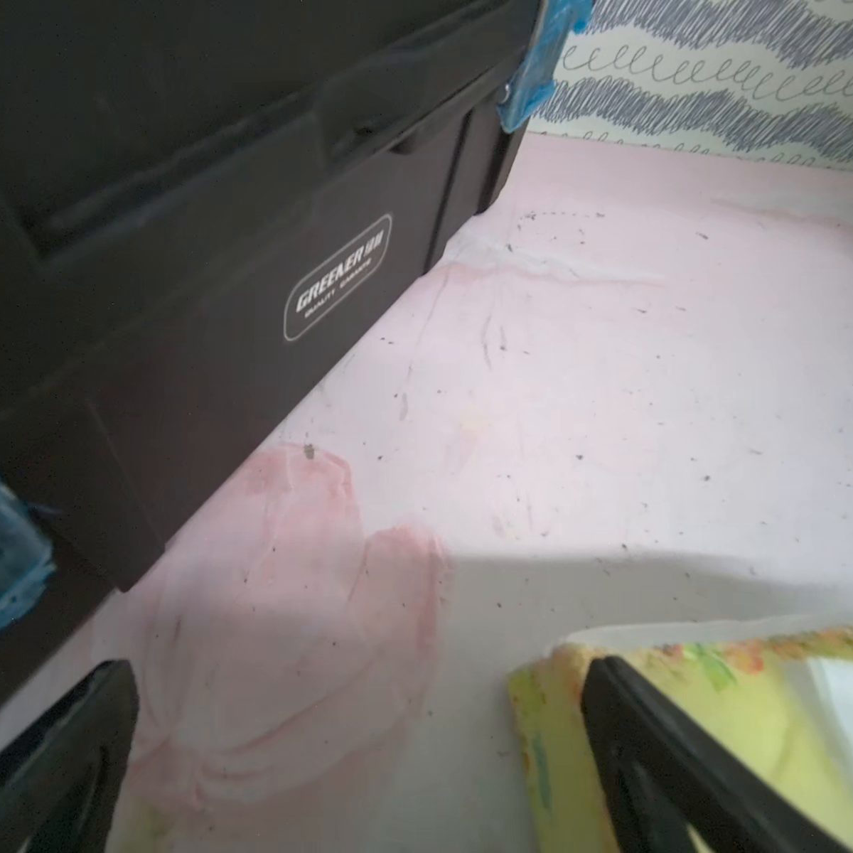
How far does the big black toolbox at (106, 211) sit from the gripper fingertips in inches? Answer in JSON.
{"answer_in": 3.6}
